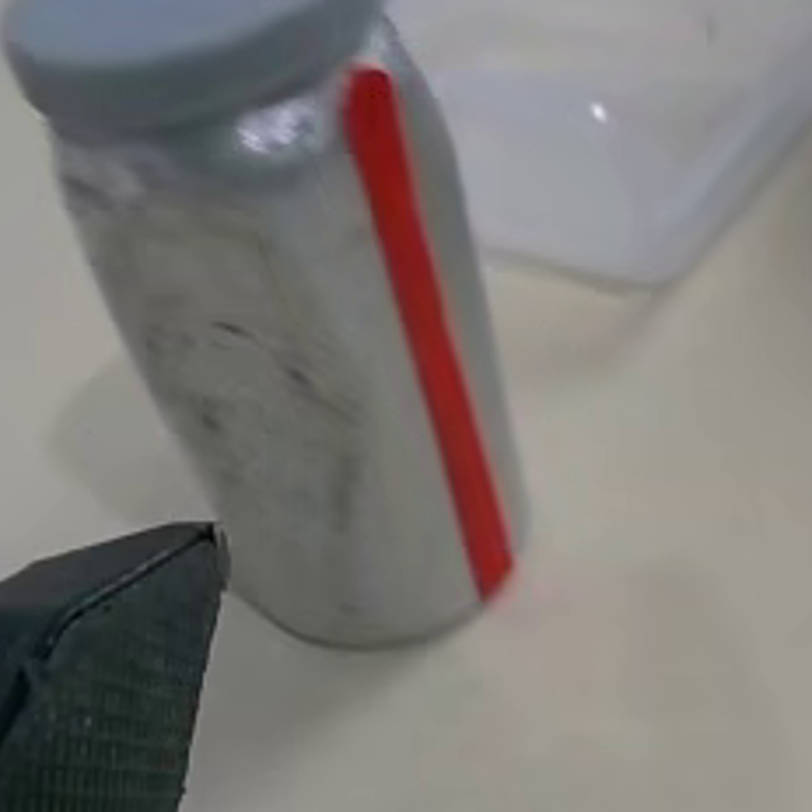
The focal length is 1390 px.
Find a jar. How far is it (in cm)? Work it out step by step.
Location: (316, 302)
Edge pixels: (125, 341), (466, 204)
Size in pixels = sqrt((466 - 125)**2 + (341 - 204)**2) = 367 px
Physical size ~ 5.5 cm
Depth = focal length * physical size / size in pixels = 1390 * 5.5 / 367 = 20.8 cm
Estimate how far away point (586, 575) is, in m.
0.246
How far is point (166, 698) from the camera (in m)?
0.090
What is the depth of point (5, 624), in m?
0.076
